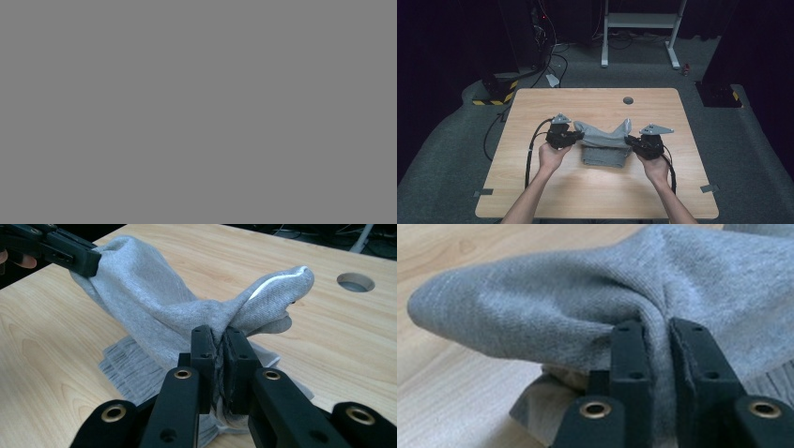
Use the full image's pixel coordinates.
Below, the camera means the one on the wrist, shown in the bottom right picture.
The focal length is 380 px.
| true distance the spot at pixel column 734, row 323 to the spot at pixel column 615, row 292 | 1.5 inches |
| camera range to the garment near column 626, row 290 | 4.3 inches |
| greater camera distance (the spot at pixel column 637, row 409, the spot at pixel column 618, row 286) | The spot at pixel column 618, row 286 |
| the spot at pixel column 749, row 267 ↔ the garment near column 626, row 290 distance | 1.7 inches |
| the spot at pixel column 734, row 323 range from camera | 4.5 inches |
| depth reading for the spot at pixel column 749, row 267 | 4.7 inches |
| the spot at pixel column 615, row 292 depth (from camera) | 4.3 inches |
